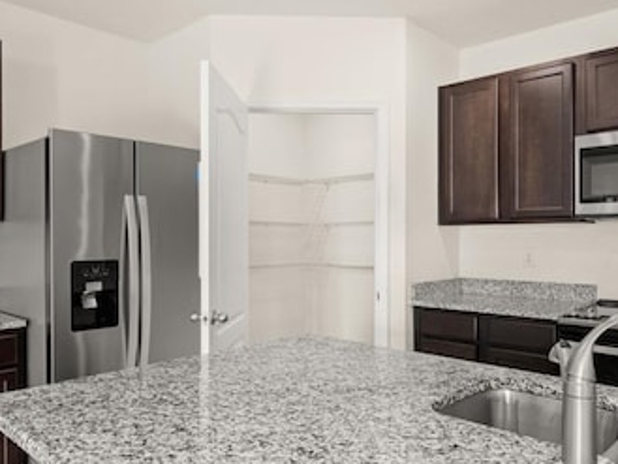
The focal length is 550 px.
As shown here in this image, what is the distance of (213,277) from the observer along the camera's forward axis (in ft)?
7.92

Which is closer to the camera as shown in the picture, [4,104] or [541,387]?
[541,387]

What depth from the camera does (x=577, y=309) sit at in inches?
114

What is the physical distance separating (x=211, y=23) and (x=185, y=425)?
263 centimetres

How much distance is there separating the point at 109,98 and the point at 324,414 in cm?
295

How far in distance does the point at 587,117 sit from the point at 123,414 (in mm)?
2711

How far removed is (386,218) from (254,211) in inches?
53.4

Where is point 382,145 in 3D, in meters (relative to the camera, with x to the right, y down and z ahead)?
(0.42, -0.49, 3.21)

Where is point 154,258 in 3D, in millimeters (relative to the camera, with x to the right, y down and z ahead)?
(-758, 133, 2740)

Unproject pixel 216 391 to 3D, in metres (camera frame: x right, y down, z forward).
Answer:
(-0.21, 0.37, 1.29)

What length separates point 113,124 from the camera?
3.53m

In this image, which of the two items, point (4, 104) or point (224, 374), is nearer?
point (224, 374)

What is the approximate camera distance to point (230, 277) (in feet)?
8.77

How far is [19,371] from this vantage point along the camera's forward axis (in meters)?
2.53

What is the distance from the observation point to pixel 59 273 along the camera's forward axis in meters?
2.43

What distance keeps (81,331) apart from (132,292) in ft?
0.93

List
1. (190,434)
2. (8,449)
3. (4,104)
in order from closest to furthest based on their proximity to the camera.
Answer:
(190,434) → (8,449) → (4,104)

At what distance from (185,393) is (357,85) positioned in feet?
7.64

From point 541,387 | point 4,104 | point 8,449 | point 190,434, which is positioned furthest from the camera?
point 4,104

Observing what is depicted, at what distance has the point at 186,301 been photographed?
9.50ft

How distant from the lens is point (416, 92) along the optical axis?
10.8 ft

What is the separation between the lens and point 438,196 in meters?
3.47

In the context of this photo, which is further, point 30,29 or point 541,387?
point 30,29
